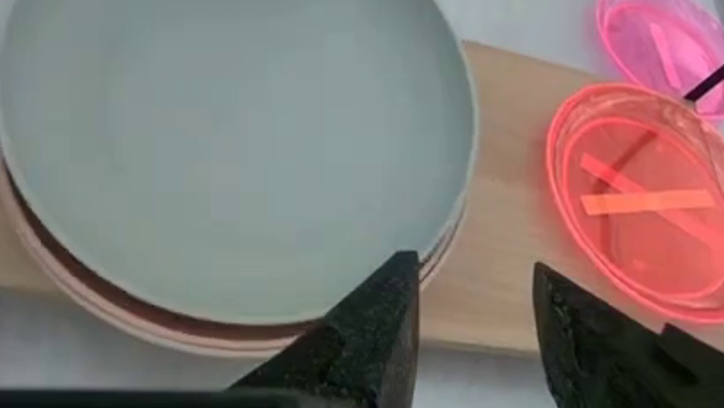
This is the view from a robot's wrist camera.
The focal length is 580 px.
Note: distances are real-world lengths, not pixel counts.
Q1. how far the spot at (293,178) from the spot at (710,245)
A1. 248 mm

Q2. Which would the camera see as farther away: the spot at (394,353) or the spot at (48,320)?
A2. The spot at (48,320)

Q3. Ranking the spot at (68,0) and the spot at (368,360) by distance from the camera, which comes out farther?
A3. The spot at (68,0)

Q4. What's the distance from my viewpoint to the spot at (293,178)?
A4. 249 mm

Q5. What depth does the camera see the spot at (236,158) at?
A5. 246 mm

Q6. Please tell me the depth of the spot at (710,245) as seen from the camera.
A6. 324 mm

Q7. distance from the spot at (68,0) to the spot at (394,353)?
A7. 218 mm

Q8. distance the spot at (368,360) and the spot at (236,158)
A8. 190 mm

